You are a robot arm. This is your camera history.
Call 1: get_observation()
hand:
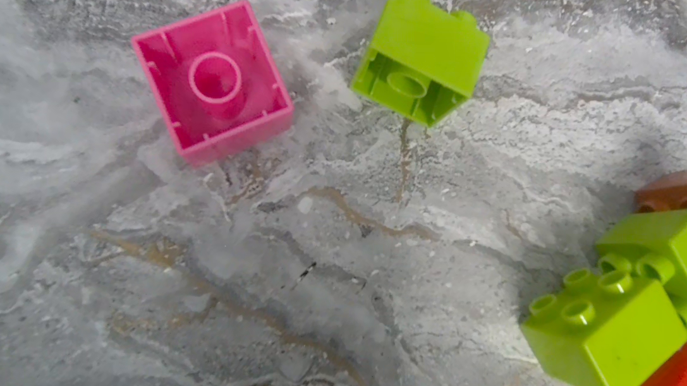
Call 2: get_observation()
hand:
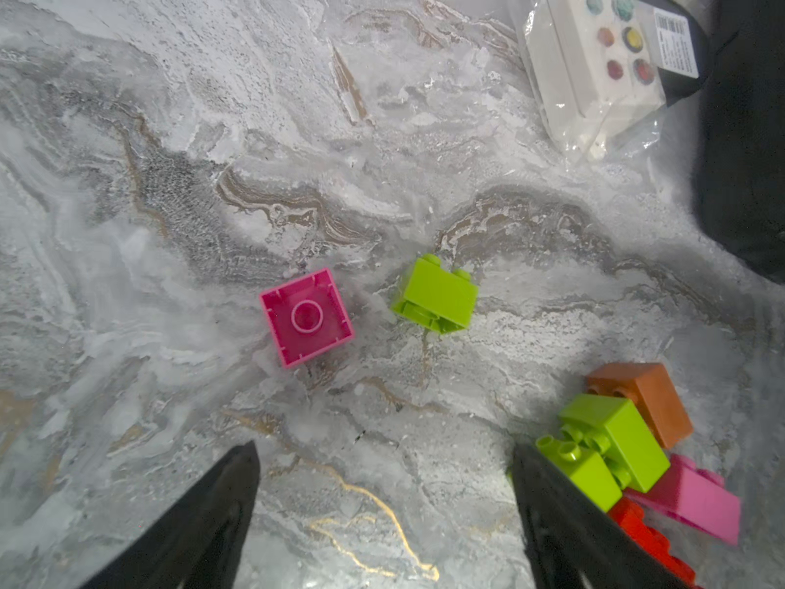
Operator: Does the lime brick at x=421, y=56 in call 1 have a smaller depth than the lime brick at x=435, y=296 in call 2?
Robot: yes
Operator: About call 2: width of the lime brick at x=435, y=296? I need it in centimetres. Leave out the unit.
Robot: 3.4
